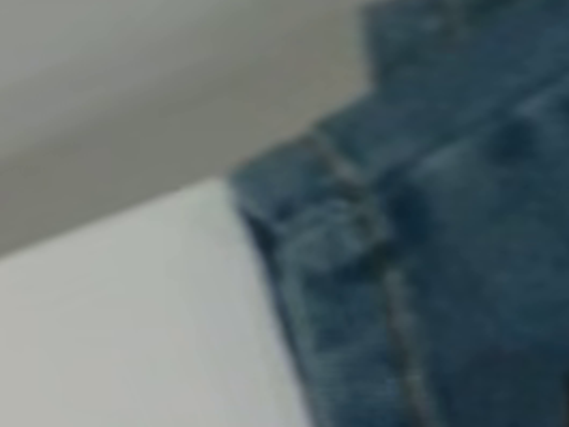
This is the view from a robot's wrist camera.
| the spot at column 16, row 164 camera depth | 28.1 centimeters. |
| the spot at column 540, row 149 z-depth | 23.2 centimeters. |
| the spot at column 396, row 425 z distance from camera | 23.0 centimeters. |
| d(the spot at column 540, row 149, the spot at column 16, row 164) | 11.2 centimeters. |
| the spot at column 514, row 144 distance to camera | 23.4 centimeters. |
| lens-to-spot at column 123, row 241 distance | 26.0 centimeters. |
